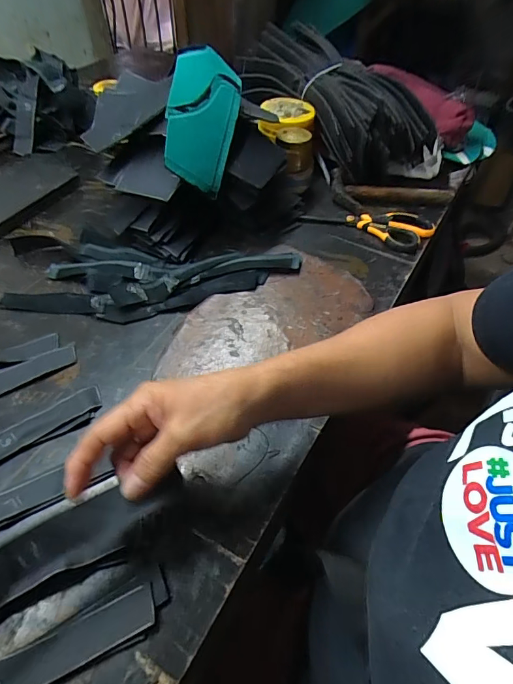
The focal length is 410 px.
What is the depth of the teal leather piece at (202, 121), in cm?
51.1
